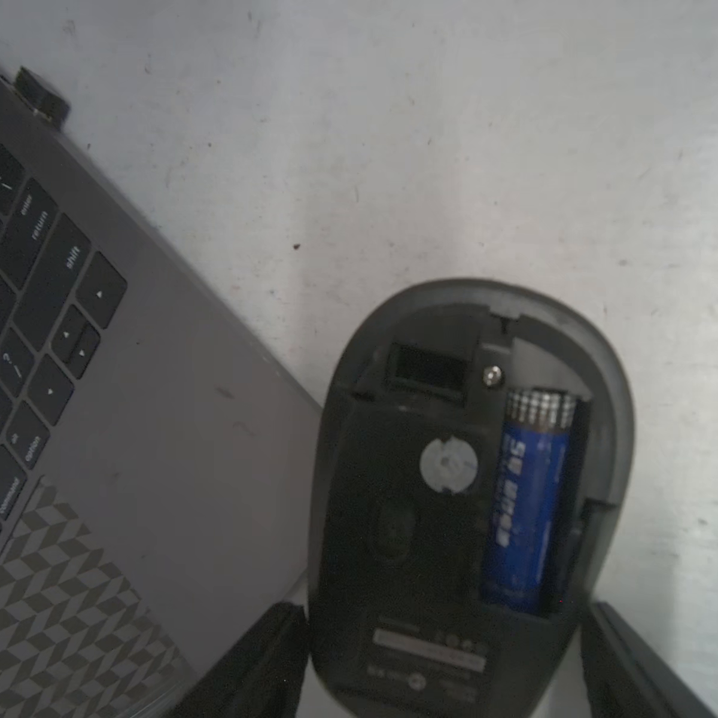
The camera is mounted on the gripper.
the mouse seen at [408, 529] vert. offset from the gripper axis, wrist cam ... 2.4 centimetres up
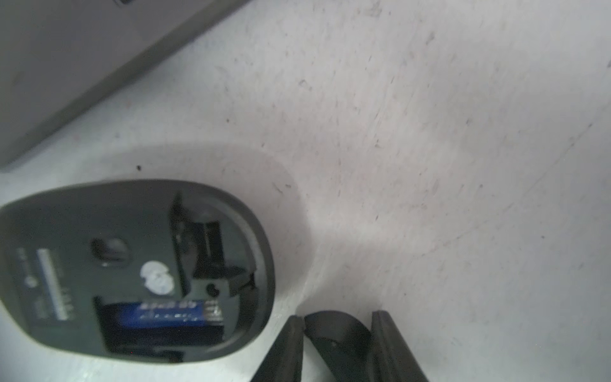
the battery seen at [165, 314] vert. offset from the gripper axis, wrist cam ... 1.6 centimetres up
